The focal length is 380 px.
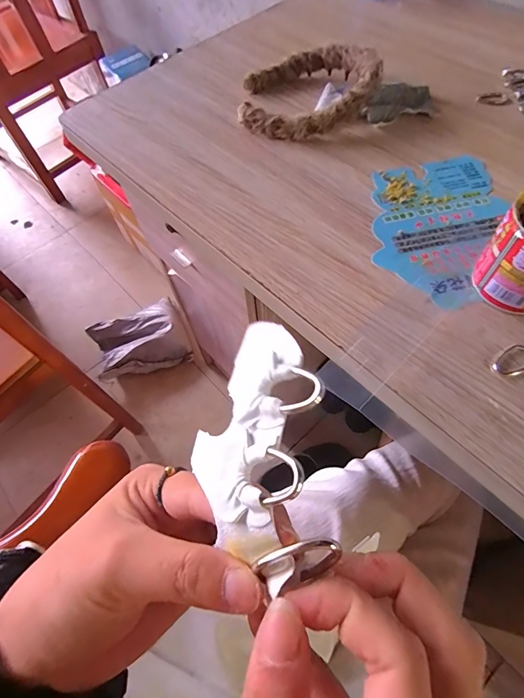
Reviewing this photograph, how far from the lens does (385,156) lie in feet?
1.306

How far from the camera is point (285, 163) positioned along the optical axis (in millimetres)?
402

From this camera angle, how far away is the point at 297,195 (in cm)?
37.6

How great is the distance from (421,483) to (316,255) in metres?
0.334

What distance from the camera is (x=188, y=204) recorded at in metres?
0.373

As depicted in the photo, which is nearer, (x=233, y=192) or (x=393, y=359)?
(x=393, y=359)

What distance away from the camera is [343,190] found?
1.221 feet

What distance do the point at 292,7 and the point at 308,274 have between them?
1.763 ft

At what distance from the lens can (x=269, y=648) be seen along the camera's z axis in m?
0.111

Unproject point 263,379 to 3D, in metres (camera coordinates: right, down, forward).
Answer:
(0.000, 0.012, 0.143)

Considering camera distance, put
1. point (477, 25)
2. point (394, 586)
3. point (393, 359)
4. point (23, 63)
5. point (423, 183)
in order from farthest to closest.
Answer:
point (23, 63)
point (477, 25)
point (423, 183)
point (393, 359)
point (394, 586)

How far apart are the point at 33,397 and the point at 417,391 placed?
0.644 metres

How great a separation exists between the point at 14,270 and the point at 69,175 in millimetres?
471

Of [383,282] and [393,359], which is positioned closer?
[393,359]

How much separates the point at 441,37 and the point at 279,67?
26.2cm

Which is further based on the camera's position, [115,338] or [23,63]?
[23,63]

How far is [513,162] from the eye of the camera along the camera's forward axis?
38.3 centimetres

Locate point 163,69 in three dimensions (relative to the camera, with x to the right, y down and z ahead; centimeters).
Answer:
(-13.0, -37.0, 50.1)

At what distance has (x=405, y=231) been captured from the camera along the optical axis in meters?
0.345

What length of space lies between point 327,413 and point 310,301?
0.715 meters

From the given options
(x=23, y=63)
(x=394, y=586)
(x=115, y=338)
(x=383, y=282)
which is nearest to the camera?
(x=394, y=586)

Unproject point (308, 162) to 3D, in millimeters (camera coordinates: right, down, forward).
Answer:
(49, -198, 400)

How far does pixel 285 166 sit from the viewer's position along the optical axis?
399 mm
